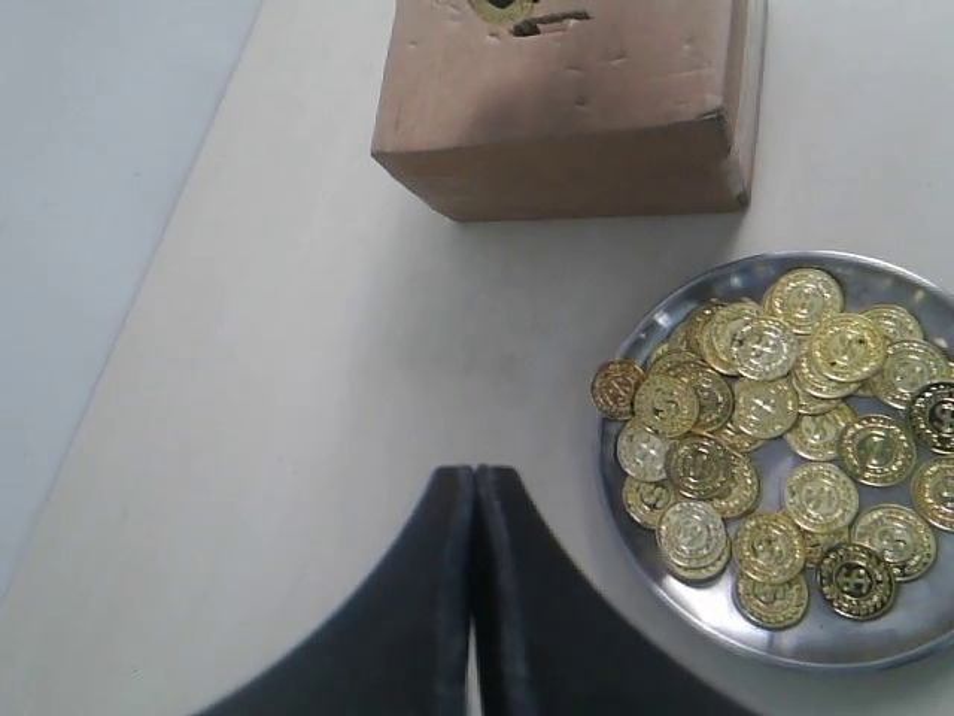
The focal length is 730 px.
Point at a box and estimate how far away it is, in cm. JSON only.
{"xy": [620, 112], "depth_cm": 34.7}
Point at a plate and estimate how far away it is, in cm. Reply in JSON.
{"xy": [829, 642], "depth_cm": 34.0}
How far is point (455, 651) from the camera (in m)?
0.069
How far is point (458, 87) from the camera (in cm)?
40.0
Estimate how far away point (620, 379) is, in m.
0.407
